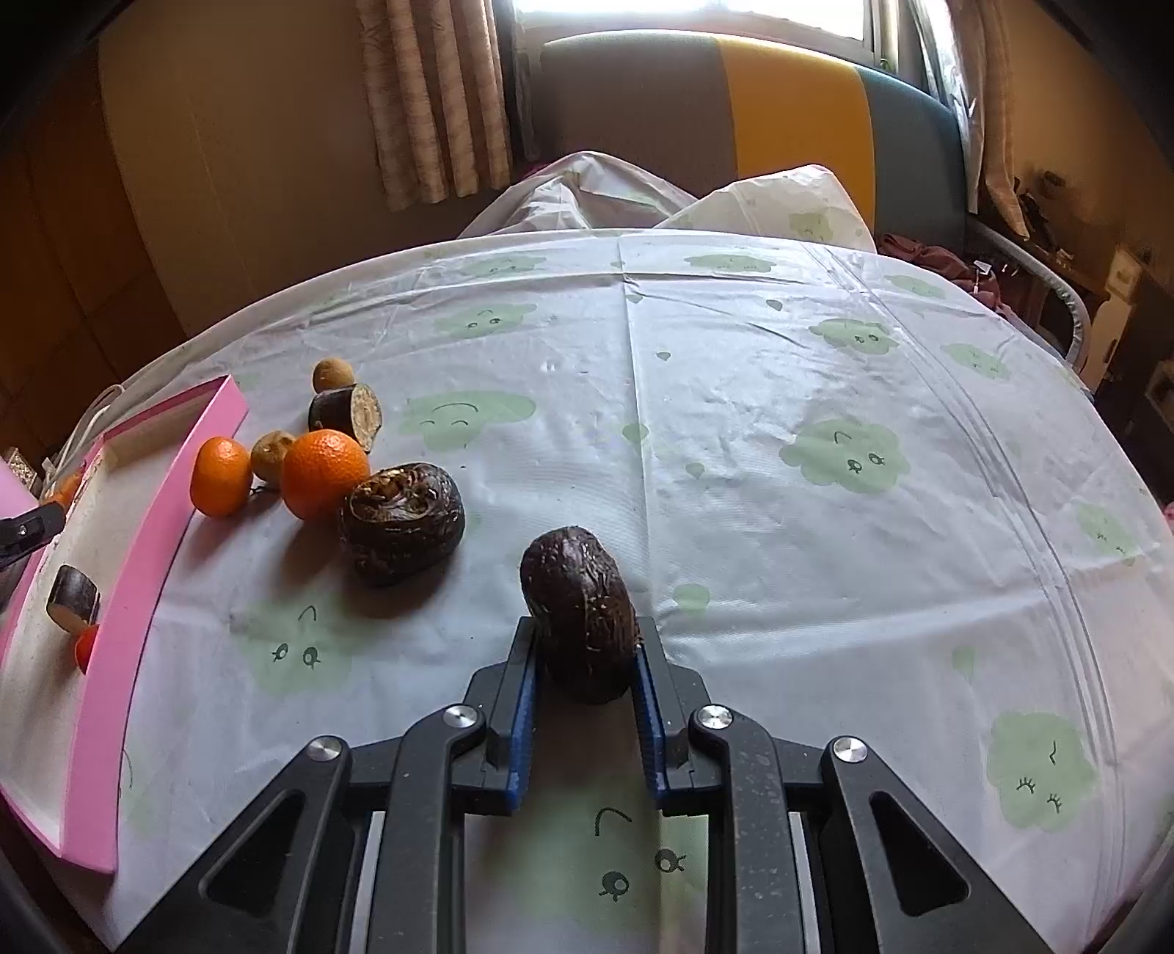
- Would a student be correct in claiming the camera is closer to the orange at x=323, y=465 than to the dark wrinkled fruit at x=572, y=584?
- no
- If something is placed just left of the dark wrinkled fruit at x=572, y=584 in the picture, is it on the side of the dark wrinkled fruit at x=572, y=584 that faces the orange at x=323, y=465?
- yes
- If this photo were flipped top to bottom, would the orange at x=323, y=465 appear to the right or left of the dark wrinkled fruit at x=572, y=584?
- left
